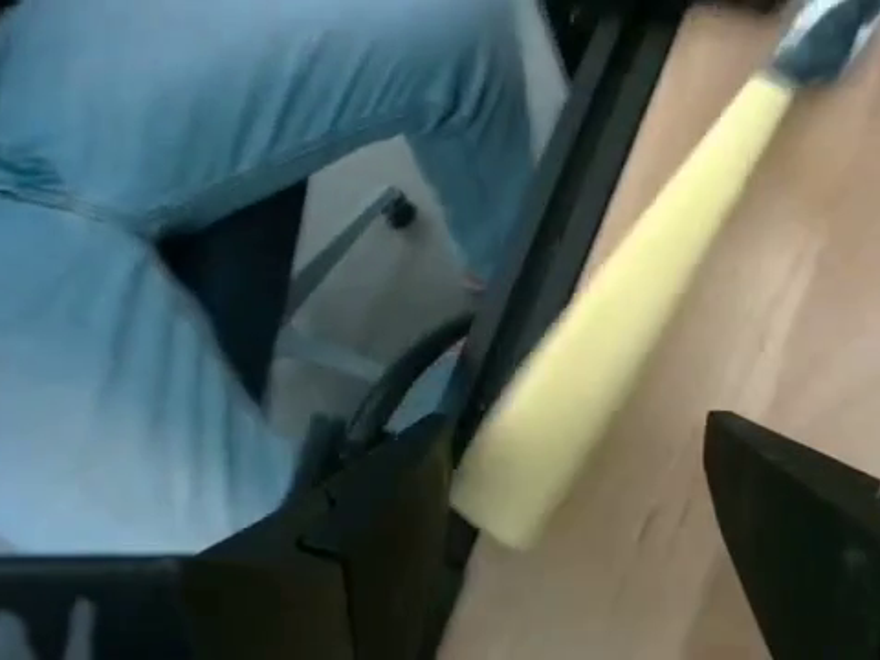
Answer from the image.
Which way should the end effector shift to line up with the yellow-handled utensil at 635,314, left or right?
right
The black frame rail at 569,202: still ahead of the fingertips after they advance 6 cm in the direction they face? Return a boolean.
False
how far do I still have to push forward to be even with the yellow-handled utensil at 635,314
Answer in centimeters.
1.7
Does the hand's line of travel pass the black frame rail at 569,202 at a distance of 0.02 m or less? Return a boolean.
False
